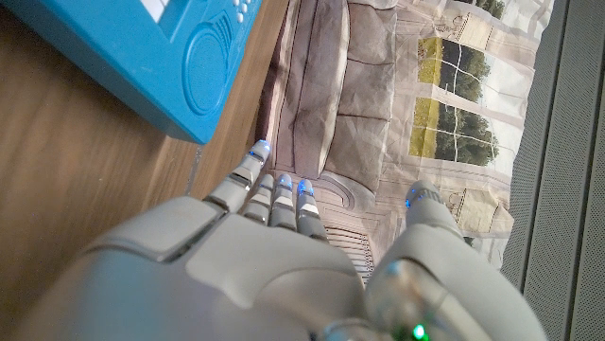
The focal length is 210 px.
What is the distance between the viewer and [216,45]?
170 millimetres

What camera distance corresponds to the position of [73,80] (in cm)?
11.8

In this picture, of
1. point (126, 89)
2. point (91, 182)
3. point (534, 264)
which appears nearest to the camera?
point (126, 89)

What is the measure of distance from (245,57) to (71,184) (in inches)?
12.86

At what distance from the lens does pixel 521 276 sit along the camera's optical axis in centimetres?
116.0

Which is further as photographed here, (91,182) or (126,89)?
(91,182)

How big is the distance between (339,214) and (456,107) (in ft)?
1.414

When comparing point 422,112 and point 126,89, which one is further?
point 422,112

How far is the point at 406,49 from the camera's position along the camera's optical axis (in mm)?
627

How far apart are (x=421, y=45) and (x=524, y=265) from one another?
50.43 inches

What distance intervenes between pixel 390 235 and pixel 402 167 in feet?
0.597

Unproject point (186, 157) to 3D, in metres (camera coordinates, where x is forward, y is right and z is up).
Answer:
(0.267, -0.150, 0.024)

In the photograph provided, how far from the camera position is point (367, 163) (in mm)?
597

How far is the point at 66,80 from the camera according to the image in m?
0.115

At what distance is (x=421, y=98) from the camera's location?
57.6 cm

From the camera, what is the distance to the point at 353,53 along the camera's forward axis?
0.645 m

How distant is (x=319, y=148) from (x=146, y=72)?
1.650ft

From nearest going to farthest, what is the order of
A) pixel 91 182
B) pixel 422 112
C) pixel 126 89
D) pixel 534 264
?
pixel 126 89
pixel 91 182
pixel 422 112
pixel 534 264

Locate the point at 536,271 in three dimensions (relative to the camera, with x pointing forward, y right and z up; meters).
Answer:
(1.104, 1.201, -0.449)

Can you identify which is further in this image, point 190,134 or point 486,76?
point 486,76

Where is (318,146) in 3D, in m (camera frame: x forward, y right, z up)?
(0.602, 0.034, 0.083)

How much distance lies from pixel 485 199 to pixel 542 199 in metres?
1.020

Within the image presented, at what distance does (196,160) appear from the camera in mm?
294
